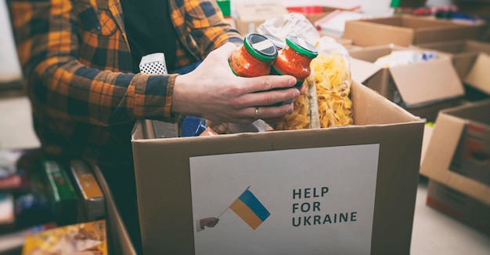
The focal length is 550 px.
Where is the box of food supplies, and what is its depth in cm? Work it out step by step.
Location: (408, 78)
Opposite edges: (350, 55), (462, 96)
Size in pixels = √((462 − 350)² + (96 − 55)²) = 119 px
Actual size ≈ 36.4 cm
Distance from the camera = focal length × actual size / size in pixels = 550 × 36.4 / 119 = 168.2 cm
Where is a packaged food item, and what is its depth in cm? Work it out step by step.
Location: (324, 91)
Opposite edges: (310, 128), (341, 45)
Size in pixels = √((341 − 310)² + (128 − 45)²) = 89 px
Actual size ≈ 17.3 cm
Distance from the camera = focal length × actual size / size in pixels = 550 × 17.3 / 89 = 106.9 cm
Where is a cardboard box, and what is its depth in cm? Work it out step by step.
Location: (407, 31)
Opposite edges: (344, 31), (480, 30)
Size in pixels = √((480 − 344)² + (31 − 30)²) = 136 px
Actual size ≈ 49.5 cm
Distance from the camera = focal length × actual size / size in pixels = 550 × 49.5 / 136 = 200.2 cm
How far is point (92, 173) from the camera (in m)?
1.128
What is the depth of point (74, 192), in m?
1.065
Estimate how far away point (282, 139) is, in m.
0.921
